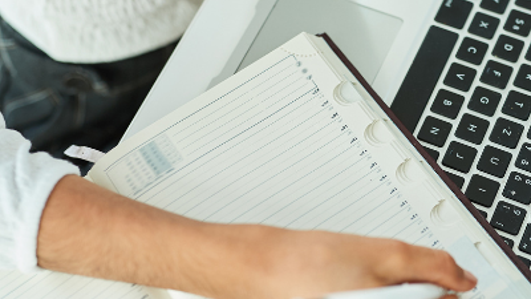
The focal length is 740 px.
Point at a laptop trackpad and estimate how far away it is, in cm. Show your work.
Location: (331, 20)
Edge pixels: (266, 19), (394, 35)
Span in pixels = sqrt((394 - 266)^2 + (35 - 19)^2) = 129 px
Actual span: about 8.0 cm
Depth = focal length * actual span / span in pixels = 740 * 8.0 / 129 = 45.9 cm
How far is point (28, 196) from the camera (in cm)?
36.9
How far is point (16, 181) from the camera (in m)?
0.374
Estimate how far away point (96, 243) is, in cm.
36.0
